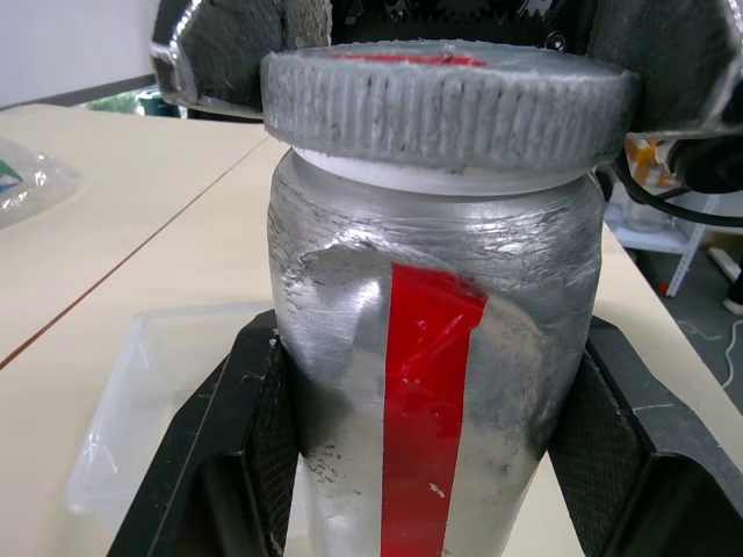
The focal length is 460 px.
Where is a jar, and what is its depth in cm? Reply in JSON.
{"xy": [432, 382], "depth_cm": 6.2}
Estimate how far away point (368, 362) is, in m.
0.063
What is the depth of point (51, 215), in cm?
36.1
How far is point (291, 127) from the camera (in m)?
0.057
